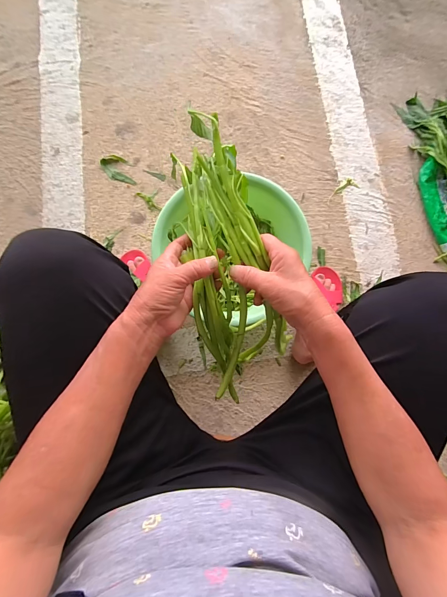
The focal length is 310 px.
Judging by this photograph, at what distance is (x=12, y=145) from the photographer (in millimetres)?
833

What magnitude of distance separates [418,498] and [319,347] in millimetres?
154

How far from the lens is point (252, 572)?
23.1cm

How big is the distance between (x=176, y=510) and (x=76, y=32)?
1160mm

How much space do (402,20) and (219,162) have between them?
0.965m

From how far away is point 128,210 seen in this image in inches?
32.31

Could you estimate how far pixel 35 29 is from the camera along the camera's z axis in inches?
34.28

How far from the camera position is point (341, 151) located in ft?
2.752

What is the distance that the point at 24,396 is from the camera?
0.341 m

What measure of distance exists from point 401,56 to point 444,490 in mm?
1093

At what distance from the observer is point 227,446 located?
1.304ft

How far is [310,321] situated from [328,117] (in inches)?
30.41

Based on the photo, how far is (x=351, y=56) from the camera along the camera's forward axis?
868mm

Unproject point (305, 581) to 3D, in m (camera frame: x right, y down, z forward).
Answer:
(0.061, 0.210, 0.233)

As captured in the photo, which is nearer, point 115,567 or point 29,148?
point 115,567

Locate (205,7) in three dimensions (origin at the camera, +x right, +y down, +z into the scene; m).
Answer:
(-0.049, -0.830, 0.877)

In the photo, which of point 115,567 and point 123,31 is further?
point 123,31

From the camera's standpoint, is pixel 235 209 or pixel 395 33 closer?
pixel 235 209

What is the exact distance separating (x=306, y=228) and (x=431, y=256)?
39.0cm

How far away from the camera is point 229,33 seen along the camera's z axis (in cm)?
87.4

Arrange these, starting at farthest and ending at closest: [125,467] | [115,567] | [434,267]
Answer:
[434,267] → [125,467] → [115,567]

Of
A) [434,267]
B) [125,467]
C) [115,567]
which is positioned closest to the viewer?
[115,567]

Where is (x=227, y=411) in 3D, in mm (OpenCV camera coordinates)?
(10, 273, 761)
